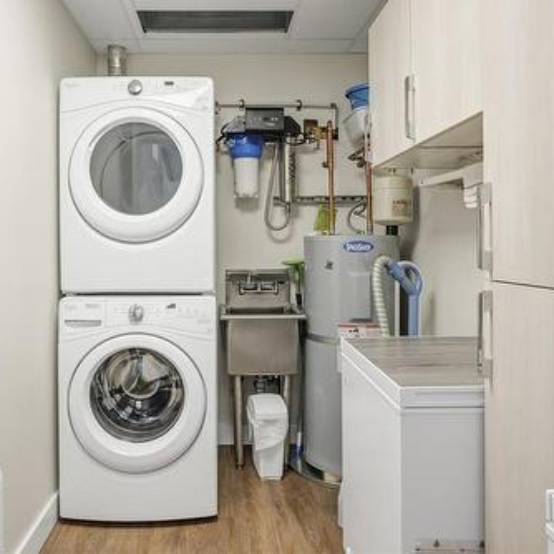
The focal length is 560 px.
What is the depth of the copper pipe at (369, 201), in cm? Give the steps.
Endpoints: (368, 161), (370, 233)
Physical size ≈ 38.3 cm
Size in the image = √((370 − 368)² + (233 − 161)²) = 72 px
Distance from the camera = focal length × physical size ÷ size in the image = 560 × 38.3 ÷ 72 = 297.9 cm
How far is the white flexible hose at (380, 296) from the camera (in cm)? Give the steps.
Endpoints: (383, 255), (382, 336)
Physical size ≈ 36.2 cm
Size in the image = √((383 − 382)² + (336 − 255)²) = 81 px
Distance from the camera = focal length × physical size ÷ size in the image = 560 × 36.2 ÷ 81 = 250.3 cm
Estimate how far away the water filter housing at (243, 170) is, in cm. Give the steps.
Endpoints: (244, 133), (244, 199)
Physical size ≈ 35.9 cm
Size in the image = 199 − 133 = 66 px
Distance from the camera = focal length × physical size ÷ size in the image = 560 × 35.9 ÷ 66 = 304.6 cm
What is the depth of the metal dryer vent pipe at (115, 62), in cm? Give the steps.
Endpoints: (116, 44), (116, 76)
Physical size ≈ 17.2 cm
Size in the image = 76 − 44 = 32 px
Distance from the camera = focal length × physical size ÷ size in the image = 560 × 17.2 ÷ 32 = 301.0 cm
